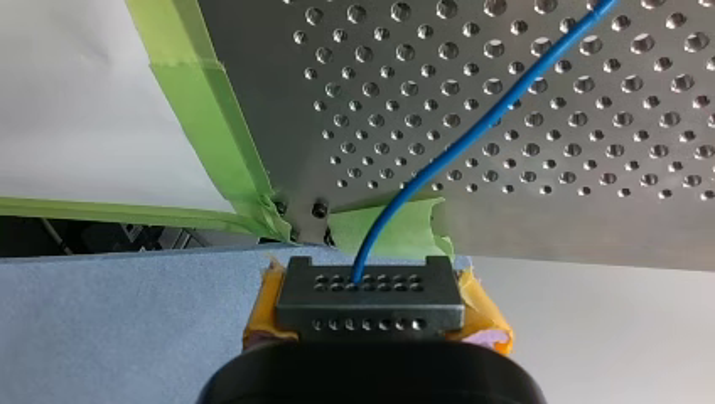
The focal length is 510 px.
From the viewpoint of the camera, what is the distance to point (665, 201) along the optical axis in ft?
0.913

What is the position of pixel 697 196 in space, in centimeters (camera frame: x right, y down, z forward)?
(17.9, -1.1, 27.1)

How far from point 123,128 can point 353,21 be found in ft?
0.587

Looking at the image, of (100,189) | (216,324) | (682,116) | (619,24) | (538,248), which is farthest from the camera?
(216,324)

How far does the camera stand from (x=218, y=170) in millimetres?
339

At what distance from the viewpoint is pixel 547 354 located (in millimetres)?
714

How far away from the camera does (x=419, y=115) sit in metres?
0.267

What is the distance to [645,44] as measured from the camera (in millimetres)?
216

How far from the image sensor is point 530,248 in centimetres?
33.3

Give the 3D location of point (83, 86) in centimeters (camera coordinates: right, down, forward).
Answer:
(-16.6, -7.8, 30.6)

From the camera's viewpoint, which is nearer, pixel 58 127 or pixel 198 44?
pixel 198 44

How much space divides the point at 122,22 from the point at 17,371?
0.410 metres

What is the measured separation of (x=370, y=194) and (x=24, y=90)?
229 mm

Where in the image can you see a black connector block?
(371, 297)

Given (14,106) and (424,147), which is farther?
(14,106)

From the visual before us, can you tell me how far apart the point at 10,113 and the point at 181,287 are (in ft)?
0.565

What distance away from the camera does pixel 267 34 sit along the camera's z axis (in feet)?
0.820

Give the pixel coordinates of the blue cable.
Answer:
(474, 130)

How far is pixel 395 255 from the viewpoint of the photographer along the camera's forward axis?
350 mm
